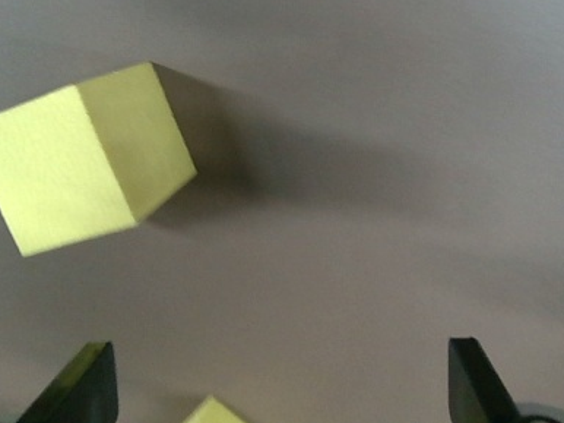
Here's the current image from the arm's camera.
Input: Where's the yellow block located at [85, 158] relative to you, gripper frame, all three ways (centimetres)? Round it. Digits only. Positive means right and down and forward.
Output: [-8, -5, 6]
